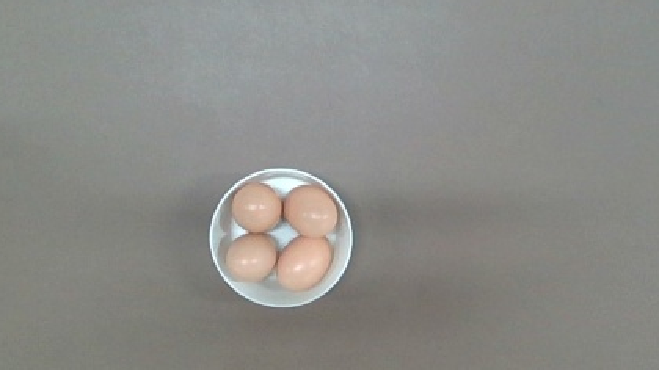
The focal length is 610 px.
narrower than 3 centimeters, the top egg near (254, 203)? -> no
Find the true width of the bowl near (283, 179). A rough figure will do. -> I'd put it at 12 centimeters.
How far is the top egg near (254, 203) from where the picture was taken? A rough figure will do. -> Maybe 50 centimeters.
